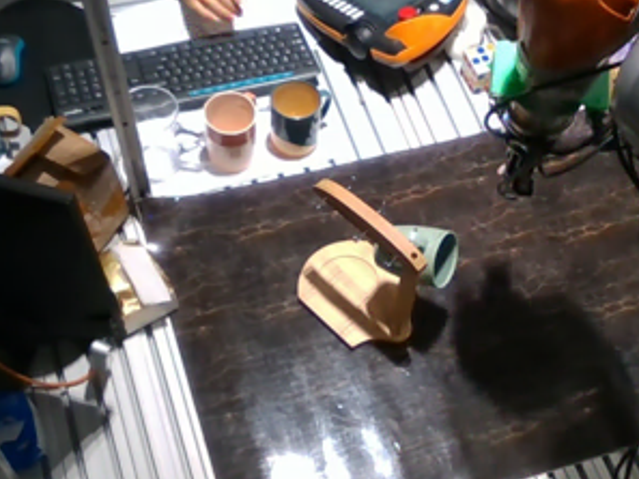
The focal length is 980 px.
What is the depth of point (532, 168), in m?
1.24
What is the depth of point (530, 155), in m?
1.22
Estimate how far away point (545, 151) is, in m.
1.21
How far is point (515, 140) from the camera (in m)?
1.21
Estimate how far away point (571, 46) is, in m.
1.01
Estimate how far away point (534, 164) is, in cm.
123.1
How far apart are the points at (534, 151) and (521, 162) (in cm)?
2.8
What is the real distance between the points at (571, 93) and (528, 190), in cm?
17.6
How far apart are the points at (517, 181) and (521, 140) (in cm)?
6.8
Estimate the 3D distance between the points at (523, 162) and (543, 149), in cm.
3.4
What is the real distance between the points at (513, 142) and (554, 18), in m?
0.25
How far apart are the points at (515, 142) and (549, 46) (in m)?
0.20
